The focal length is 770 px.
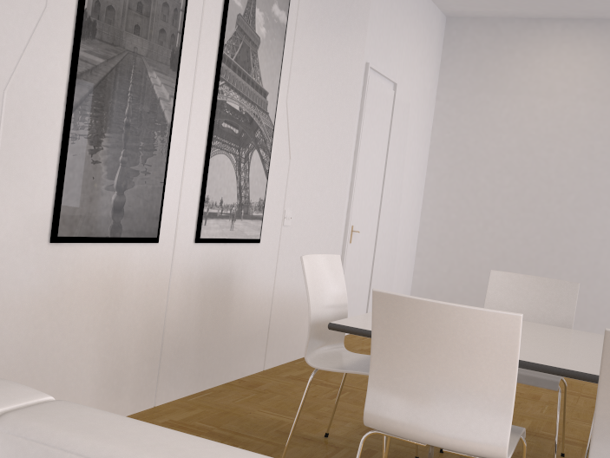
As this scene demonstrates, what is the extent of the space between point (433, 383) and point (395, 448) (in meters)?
1.57

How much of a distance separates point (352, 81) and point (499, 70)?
3.25 m

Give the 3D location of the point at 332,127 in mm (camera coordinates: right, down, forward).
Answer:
(209, -770, 5808)

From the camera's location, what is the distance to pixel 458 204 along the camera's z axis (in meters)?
8.85

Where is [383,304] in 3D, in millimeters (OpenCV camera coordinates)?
(254, 245, 2495)

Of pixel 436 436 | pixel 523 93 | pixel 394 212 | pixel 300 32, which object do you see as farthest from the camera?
pixel 523 93

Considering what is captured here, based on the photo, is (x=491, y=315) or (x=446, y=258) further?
(x=446, y=258)

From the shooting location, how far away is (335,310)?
12.3ft

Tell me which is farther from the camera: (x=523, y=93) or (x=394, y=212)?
(x=523, y=93)

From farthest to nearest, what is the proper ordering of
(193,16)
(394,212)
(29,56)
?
1. (394,212)
2. (193,16)
3. (29,56)

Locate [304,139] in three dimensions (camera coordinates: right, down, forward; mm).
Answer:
(-7, -627, 5361)

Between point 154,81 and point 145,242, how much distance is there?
78 cm

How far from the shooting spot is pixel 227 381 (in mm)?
4789

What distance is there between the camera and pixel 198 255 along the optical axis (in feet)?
14.0

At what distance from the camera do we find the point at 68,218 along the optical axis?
323 cm

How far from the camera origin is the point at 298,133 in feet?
17.3

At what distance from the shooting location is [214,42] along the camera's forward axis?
4.14 m

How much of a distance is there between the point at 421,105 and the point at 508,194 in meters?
1.39

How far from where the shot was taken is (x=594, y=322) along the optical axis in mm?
8263

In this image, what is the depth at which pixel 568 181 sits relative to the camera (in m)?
8.38

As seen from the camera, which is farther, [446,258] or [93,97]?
[446,258]

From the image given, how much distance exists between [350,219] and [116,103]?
145 inches

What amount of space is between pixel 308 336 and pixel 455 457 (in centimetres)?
109
